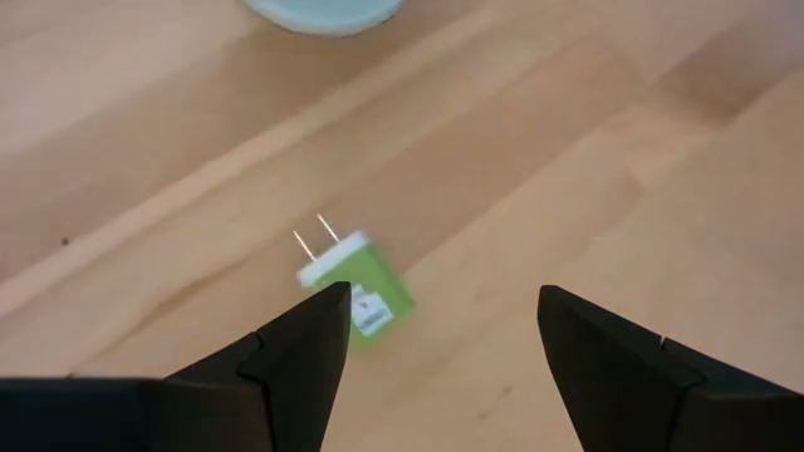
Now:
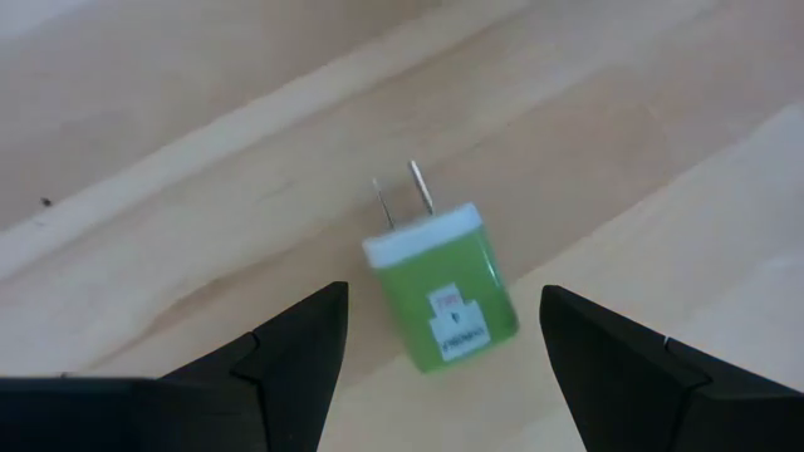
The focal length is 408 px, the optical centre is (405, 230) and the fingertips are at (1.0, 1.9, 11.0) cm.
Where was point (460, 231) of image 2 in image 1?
[356, 249]
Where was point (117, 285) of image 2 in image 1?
[114, 296]
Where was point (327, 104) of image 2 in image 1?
[264, 160]
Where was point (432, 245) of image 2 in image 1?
[339, 261]
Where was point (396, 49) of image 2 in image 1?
[308, 120]
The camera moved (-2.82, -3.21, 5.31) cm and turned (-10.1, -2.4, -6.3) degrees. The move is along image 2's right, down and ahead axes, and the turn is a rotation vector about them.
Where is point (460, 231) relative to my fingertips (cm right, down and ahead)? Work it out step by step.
Match in image 1: (356, 249)
Lens distortion: small
Corrected for the turn = (356, 249) rotated by (10.1, 2.4, 6.3) degrees = (375, 172)
Parallax in x = 375 - 460 = -85 px
Pixels from centre = 375 - 405 = -30 px
Depth = (focal length · move right - pixels from centre · move ahead) / parallax = (408 · (-2.82) - (-30) · 5.31) / (-85) = (-1150.56 - (-159.3)) / (-85) = -991.26 / (-85) = 11.7 cm
Right of the camera = (x - centre x) · depth / focal length = (460 - 405) · 11.7 / 408 = 1.6 cm
Down from the camera = (y - centre y) · depth / focal length = (231 - 230) · 11.7 / 408 = 0.0 cm
Offset = (right, down, depth) - fingertips = (1.6, 0.0, 11.7) - (1.0, 1.9, 11.0) = (0.6, -1.9, 0.7) cm
Between the fingers? maybe
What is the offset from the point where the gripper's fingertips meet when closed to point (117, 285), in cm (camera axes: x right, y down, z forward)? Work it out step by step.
Match in image 1: (114, 296)
Lens distortion: small
Corrected for the turn = (114, 296) rotated by (10.1, 2.4, 6.3) degrees = (139, 193)
Parallax in y = 193 - 285 = -92 px
Pixels from centre = 193 - 230 = -37 px
Depth = (focal length · move down - pixels from centre · move ahead) / parallax = (408 · (-3.21) - (-37) · 5.31) / (-92) = (-1309.68 - (-196.47)) / (-92) = -1113.21 / (-92) = 12.1 cm
Right of the camera ≈ -8.7 cm
Down from the camera ≈ 1.7 cm
Offset = (right, down, depth) - fingertips = (-8.7, 1.7, 12.1) - (1.0, 1.9, 11.0) = (-9.7, -0.2, 1.1) cm
Between the fingers? no
